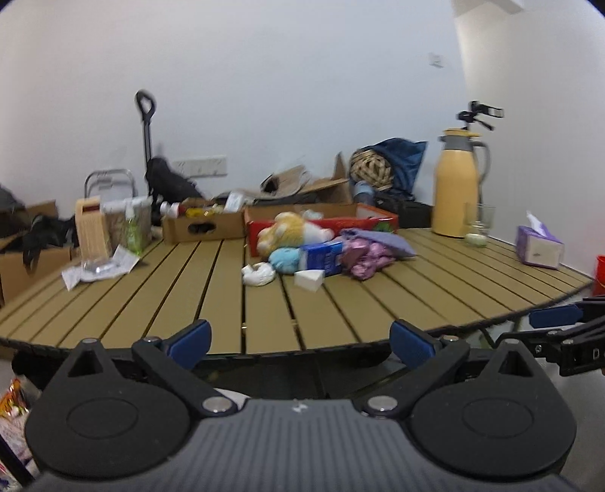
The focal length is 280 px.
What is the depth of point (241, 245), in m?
0.650
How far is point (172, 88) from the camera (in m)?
1.071
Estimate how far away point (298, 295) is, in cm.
39.1
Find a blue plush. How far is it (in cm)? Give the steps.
Pixel: (284, 258)
Edges: (284, 247), (284, 273)
Size in pixels = 273 − 247 = 26 px
Real size ≈ 4.3 cm
Distance from the camera = focal length × real size ÷ size in pixels = 280 × 4.3 ÷ 26 = 46.3 cm
